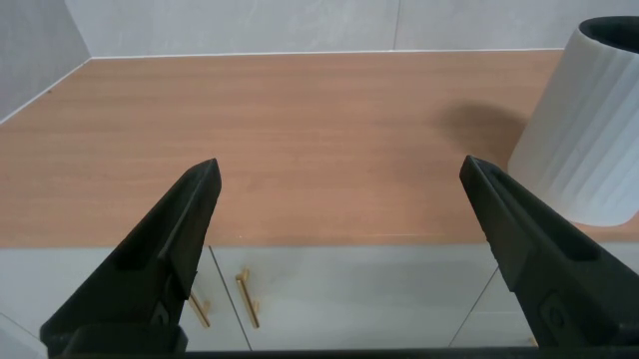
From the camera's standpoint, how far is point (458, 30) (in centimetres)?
79.0

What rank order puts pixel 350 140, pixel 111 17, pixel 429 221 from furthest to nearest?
1. pixel 111 17
2. pixel 350 140
3. pixel 429 221

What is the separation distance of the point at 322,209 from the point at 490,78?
1.755 feet

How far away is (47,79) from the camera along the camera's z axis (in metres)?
0.674

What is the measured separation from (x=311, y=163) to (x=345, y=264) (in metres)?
0.154

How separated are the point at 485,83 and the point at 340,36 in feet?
1.148

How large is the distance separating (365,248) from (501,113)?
0.393 m

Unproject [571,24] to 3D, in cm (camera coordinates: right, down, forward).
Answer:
(61.6, -38.9, 78.8)

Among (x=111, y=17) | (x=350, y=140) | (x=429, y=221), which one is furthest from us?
(x=111, y=17)

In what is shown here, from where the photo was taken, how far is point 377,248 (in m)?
0.396

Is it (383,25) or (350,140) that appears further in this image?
(383,25)

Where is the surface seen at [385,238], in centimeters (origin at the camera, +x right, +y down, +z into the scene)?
(7.6, 6.5, 37.6)

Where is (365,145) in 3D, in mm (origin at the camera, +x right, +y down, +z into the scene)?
(71, -59, 509)

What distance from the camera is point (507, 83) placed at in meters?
0.682

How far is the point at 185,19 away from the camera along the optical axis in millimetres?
748

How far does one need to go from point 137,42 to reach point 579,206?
927 mm

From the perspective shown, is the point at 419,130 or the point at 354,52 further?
the point at 354,52

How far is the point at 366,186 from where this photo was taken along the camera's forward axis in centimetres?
43.7

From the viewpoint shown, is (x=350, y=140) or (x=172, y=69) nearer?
(x=350, y=140)

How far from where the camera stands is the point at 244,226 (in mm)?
385

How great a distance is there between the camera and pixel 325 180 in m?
0.446

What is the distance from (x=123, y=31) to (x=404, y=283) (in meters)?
0.832

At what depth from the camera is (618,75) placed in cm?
30.1
